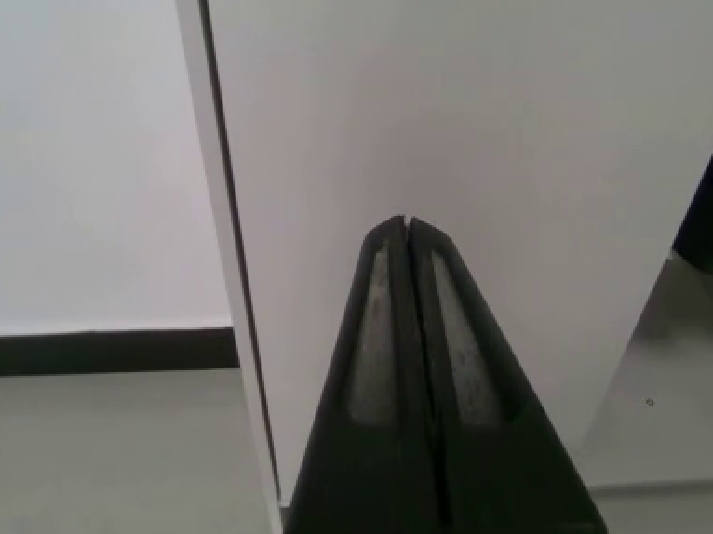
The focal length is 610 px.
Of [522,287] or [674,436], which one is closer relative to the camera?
[522,287]

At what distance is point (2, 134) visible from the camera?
564 mm

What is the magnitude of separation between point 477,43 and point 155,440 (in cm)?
59.8

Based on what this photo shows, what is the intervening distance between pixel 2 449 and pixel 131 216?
1.024 feet

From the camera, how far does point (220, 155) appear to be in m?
0.265

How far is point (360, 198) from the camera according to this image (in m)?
0.292

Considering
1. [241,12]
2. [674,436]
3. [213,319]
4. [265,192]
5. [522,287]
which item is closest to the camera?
[241,12]

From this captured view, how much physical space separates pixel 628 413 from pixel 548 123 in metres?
0.391

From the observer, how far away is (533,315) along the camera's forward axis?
1.176ft

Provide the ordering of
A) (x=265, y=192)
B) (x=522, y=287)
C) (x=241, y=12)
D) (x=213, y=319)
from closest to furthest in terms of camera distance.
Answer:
(x=241, y=12)
(x=265, y=192)
(x=522, y=287)
(x=213, y=319)

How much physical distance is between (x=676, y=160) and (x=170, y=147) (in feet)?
1.441

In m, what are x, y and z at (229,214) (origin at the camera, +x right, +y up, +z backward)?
(-0.059, 0.024, -0.285)

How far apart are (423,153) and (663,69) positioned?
0.110m

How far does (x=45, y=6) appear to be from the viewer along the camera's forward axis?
49.4 centimetres

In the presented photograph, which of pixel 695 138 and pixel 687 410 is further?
pixel 687 410

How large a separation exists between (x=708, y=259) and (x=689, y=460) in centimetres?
22.7

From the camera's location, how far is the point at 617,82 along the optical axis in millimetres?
268

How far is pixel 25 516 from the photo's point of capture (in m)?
0.632

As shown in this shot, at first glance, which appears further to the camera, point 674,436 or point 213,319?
point 213,319

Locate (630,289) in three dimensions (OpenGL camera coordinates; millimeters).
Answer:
(158, -13, -353)

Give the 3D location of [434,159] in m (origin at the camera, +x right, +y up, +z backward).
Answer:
(0.036, 0.050, -0.283)

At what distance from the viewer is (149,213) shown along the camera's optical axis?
2.046ft

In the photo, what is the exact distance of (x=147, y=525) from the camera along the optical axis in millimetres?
625
